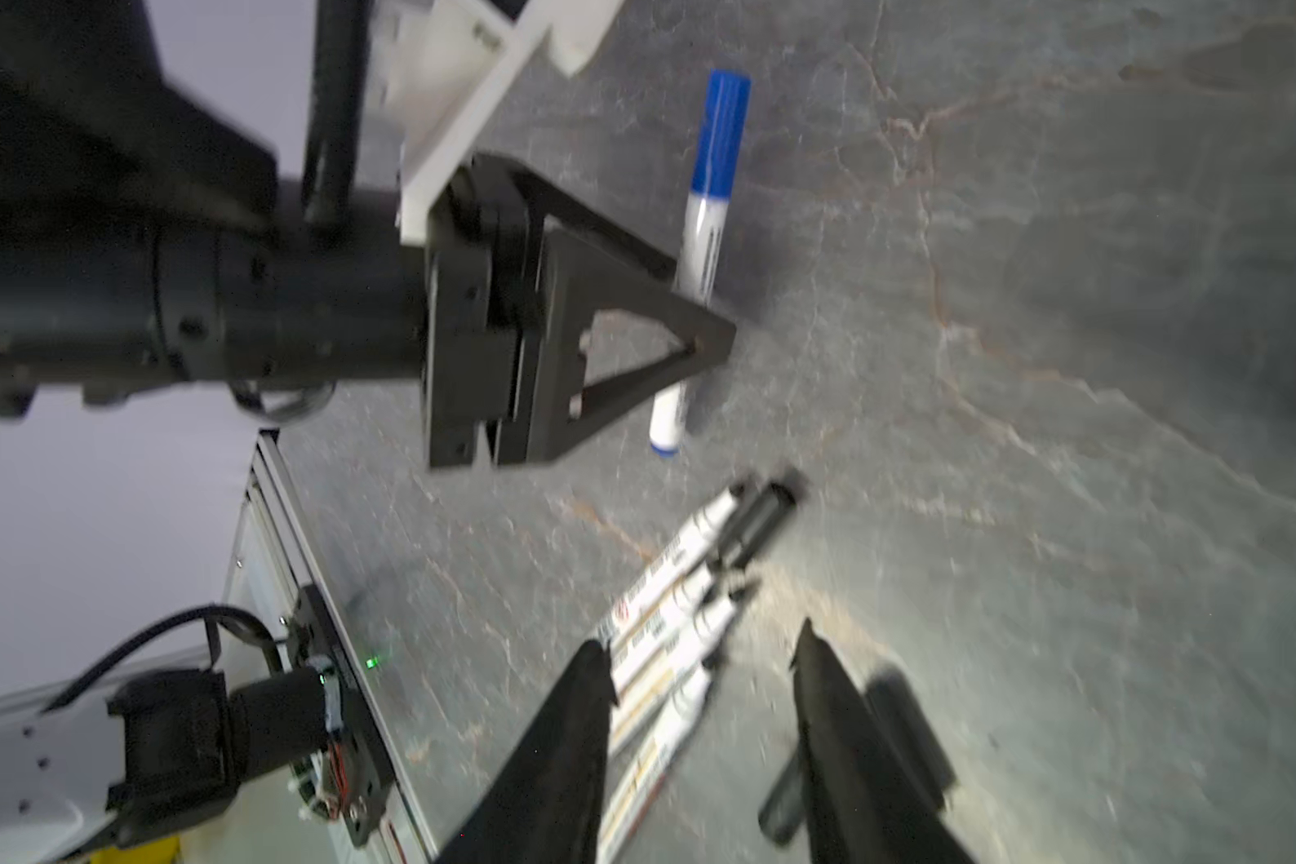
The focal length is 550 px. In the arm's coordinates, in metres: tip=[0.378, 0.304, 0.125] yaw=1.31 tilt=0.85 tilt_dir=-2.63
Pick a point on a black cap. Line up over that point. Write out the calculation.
Black cap: at (756, 519)
Going straight down, the gripper lands at: (904, 546)
Offset right in the image ≈ -0.052 m
Offset up in the image ≈ 0.004 m
Image right, in the arm's axes = (cos(yaw), sin(yaw)) = (cos(1.31), sin(1.31)) = (0.258, 0.966)
Image up, in the arm's axes = (-sin(yaw), cos(yaw)) = (-0.966, 0.258)
Move = offset right * image right + offset up * image up = -0.052 * (0.258, 0.966) + 0.004 * (-0.966, 0.258) = (-0.017, -0.049) m
Target = tip + move = (0.378, 0.304) + (-0.017, -0.049) = (0.361, 0.255) m
Distance to move = sqrt((-0.017)^2 + (-0.049)^2) = 0.052 m
Lined up before the move (within 0.02 m)? 0.052 >= 0.02, so no
